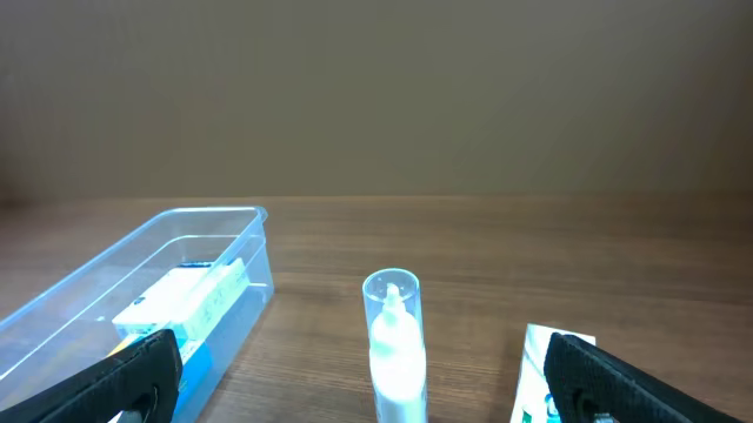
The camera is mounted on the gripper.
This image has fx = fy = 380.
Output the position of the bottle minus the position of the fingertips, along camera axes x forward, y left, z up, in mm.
(100, -9, -4)
